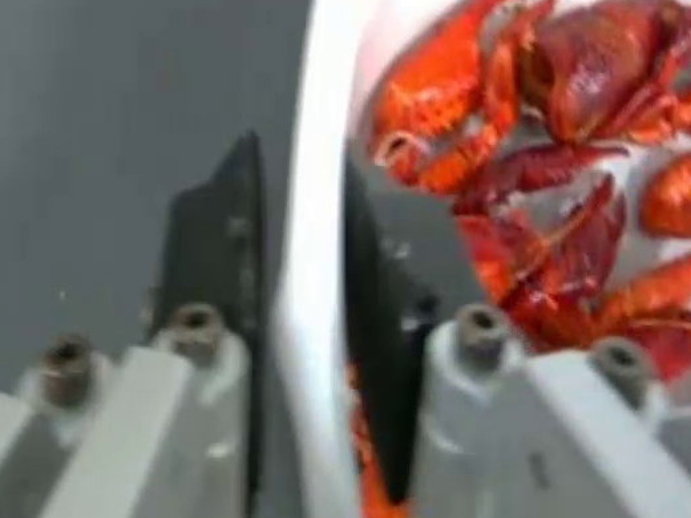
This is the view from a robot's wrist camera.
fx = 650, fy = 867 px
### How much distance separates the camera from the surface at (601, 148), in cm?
It's 18.0 cm away.

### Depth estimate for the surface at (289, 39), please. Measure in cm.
Its depth is about 18.8 cm.

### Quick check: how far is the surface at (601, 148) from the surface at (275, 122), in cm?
Somewhere around 8.6 cm.

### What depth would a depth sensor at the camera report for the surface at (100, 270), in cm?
The surface at (100, 270) sits about 16.1 cm away.

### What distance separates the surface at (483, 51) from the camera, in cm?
Roughly 17.8 cm from the viewpoint.

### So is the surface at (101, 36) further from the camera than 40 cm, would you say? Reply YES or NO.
NO

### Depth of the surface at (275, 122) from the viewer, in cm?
Estimated at 18.3 cm.

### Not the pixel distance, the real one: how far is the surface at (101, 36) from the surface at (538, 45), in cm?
About 11.9 cm, straight-line.

